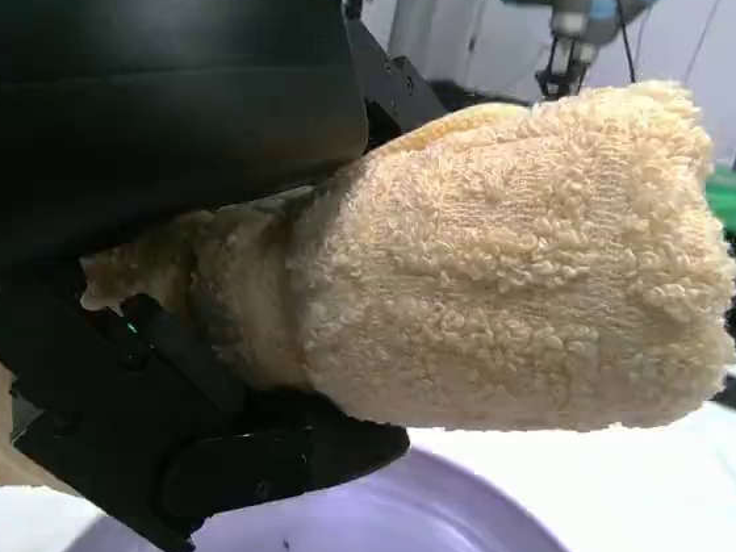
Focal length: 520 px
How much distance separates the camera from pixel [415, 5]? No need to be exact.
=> 58 in.
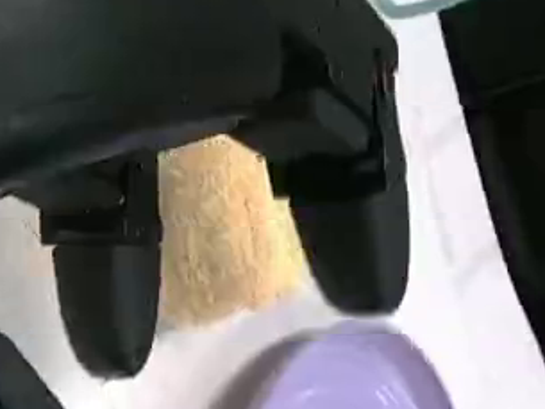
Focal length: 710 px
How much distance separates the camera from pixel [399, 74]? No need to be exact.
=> 17 in.
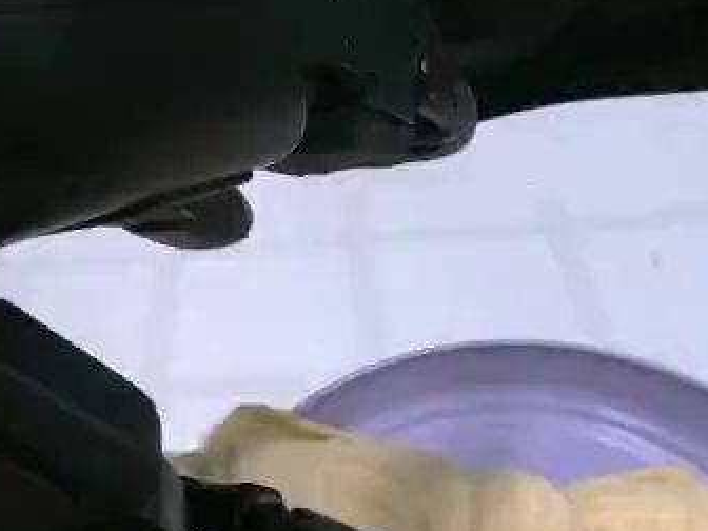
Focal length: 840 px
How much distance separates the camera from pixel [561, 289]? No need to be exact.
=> 14 in.
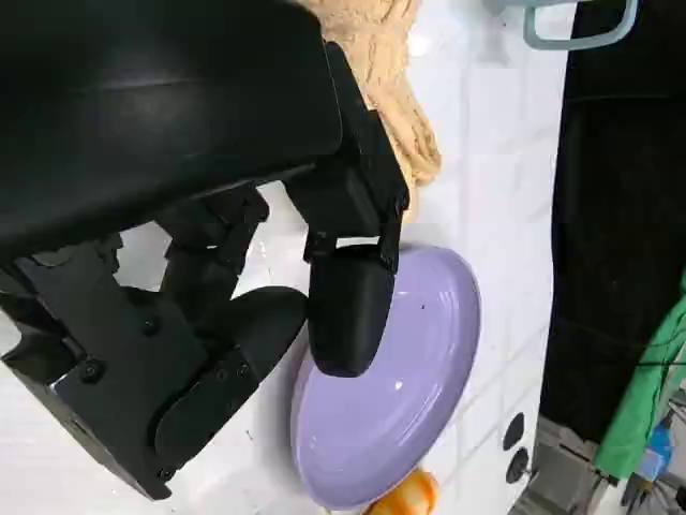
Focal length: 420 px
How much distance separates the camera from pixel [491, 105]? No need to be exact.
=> 13 in.
